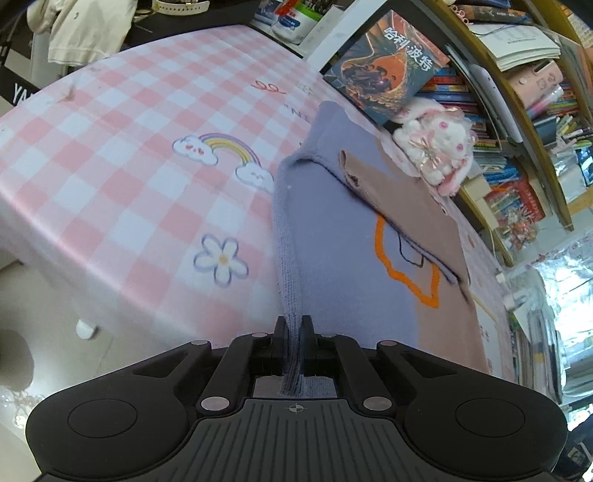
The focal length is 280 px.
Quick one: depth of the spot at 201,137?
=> 0.227 m
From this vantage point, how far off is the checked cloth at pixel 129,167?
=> 0.171 m
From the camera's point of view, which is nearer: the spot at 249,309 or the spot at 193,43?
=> The spot at 249,309
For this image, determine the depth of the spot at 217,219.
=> 0.201 m
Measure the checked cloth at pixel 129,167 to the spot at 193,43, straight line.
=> 0.279 m
